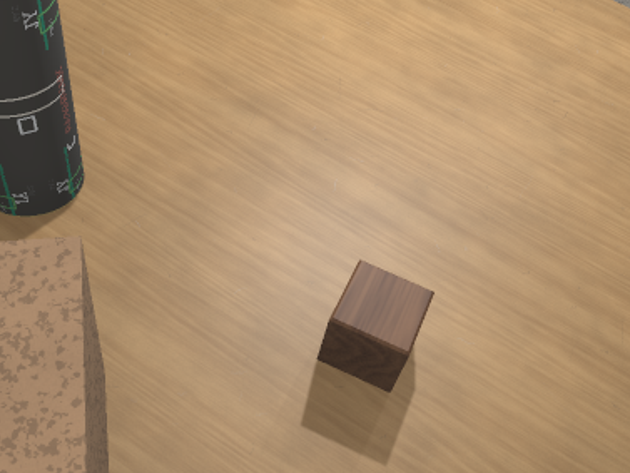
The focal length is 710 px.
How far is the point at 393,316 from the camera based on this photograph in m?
0.32

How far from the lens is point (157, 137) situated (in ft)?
1.36

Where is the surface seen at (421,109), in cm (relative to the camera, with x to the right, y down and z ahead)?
(7.1, -8.4, 46.7)

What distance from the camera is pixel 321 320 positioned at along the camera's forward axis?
1.159 ft

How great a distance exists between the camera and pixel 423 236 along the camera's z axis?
0.40 meters

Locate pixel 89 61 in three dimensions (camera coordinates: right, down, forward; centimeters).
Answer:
(-14.1, -11.0, 44.7)

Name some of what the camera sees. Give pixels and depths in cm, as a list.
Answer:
- can (0, 59): 28.7 cm
- cube (375, 326): 31.0 cm

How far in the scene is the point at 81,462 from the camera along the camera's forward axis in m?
0.20

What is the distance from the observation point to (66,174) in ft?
1.17

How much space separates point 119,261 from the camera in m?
0.36

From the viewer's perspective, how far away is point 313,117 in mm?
446
